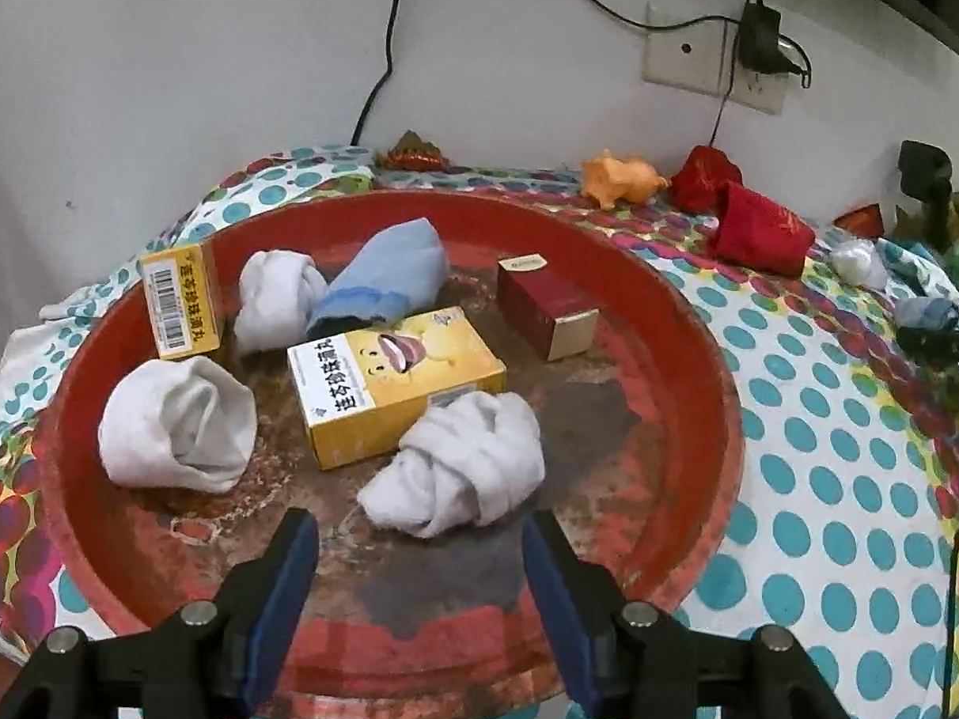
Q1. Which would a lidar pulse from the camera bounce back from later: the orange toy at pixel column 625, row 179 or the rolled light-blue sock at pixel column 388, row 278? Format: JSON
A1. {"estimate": "the orange toy"}

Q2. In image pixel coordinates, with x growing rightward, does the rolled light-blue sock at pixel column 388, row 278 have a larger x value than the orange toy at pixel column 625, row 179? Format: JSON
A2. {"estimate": "no"}

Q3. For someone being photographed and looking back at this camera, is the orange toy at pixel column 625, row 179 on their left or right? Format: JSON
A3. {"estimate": "left"}

